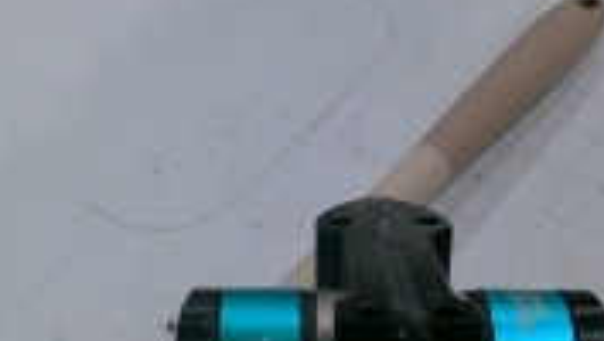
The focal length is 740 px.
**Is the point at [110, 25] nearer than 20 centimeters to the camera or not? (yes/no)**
no

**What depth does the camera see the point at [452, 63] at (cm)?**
28 centimeters

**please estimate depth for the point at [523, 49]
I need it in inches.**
10 inches

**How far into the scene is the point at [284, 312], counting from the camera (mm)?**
74 millimeters

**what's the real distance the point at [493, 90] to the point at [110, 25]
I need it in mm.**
147 millimeters

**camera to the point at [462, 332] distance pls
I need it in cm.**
7 centimeters

